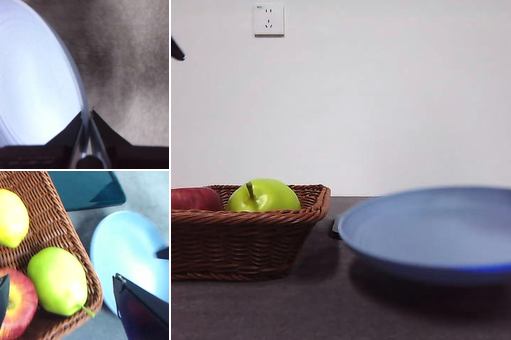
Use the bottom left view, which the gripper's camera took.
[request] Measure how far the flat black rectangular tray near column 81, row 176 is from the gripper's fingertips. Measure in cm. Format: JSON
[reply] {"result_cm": 40.1}
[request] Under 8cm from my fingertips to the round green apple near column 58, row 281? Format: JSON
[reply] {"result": false}
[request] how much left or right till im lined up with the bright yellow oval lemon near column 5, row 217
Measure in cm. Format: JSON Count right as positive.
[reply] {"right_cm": -6.9}
